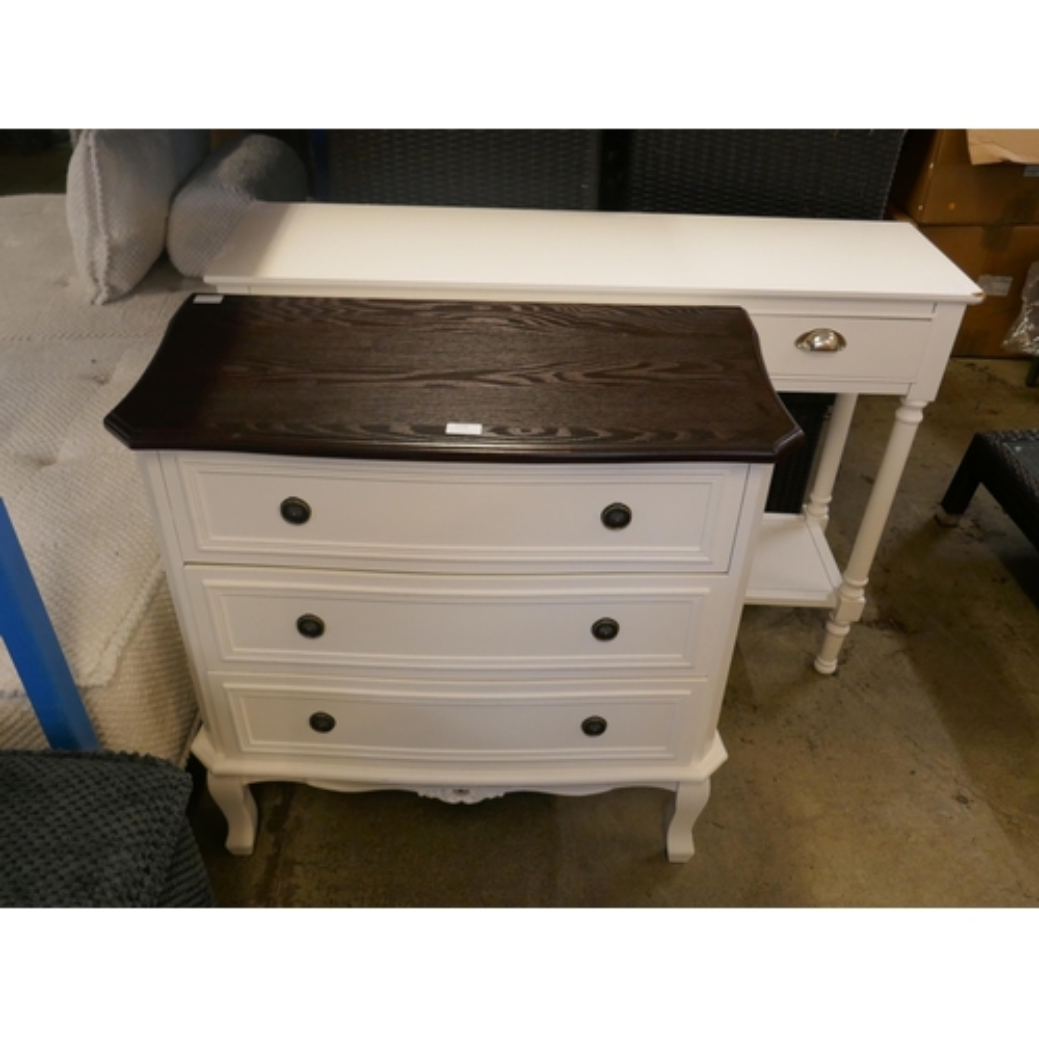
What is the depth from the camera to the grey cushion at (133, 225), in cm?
180.2
